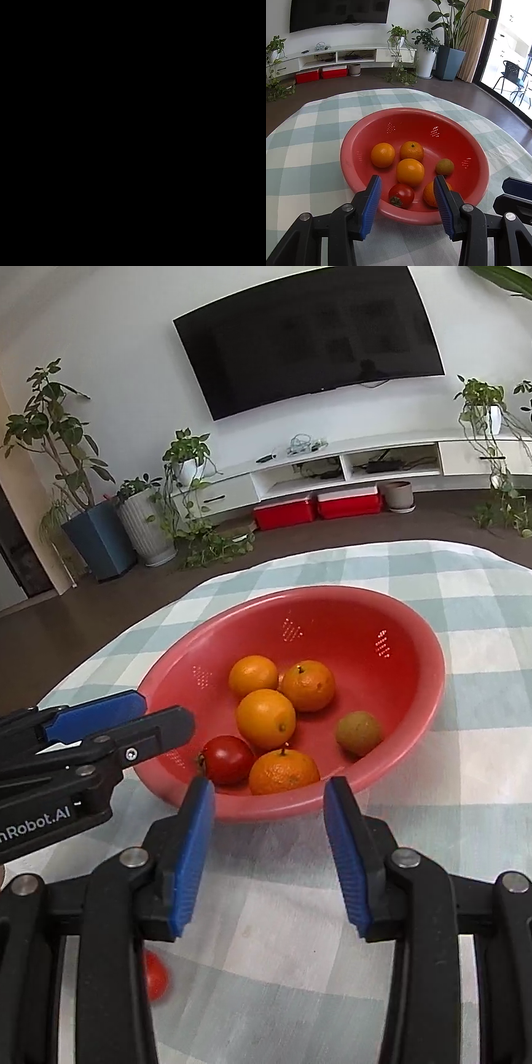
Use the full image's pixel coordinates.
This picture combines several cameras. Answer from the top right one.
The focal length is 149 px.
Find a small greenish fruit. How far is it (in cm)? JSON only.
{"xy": [444, 167], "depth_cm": 21.2}
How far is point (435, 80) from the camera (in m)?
2.05
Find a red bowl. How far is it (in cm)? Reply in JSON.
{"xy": [354, 165], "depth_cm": 15.6}
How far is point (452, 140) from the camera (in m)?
0.24
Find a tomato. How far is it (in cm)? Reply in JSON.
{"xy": [401, 195], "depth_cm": 16.5}
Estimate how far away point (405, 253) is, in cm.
13.5
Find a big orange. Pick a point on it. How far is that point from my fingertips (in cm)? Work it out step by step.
Where the fingertips would meet: pixel (406, 180), depth ≈ 13.1 cm
Big orange: pixel (410, 172), depth ≈ 18.7 cm
Ahead = object depth − fingertip depth = 18.7 − 13.1 = 5.6 cm
Right of the fingertips ≈ 0.4 cm
Down from the fingertips ≈ 0.4 cm
Straight-line distance = √(ahead² + right² + down²) = √(5.6² + 0.4² + 0.4²) = 5.6 cm
